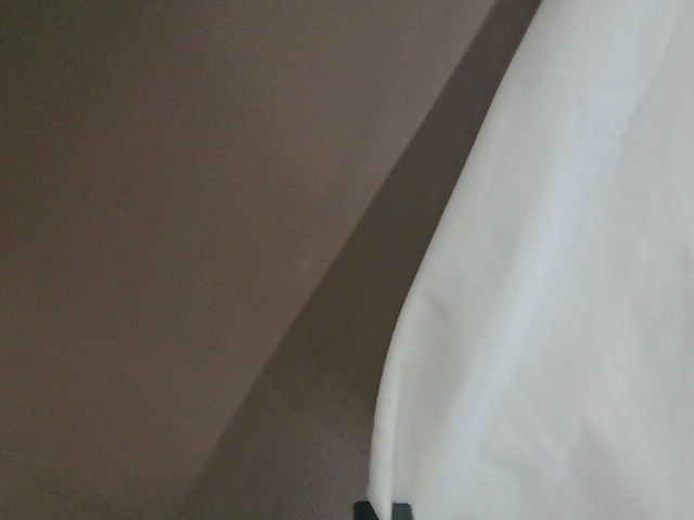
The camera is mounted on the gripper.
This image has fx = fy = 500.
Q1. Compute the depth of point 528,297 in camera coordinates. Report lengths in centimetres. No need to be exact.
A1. It's 20cm away.

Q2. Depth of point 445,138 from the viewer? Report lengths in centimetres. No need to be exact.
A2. Point 445,138 sits about 20cm away.

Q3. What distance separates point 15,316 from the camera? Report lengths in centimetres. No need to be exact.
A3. Maybe 18cm.

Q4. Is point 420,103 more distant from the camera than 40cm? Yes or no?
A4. No

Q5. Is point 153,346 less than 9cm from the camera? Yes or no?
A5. No

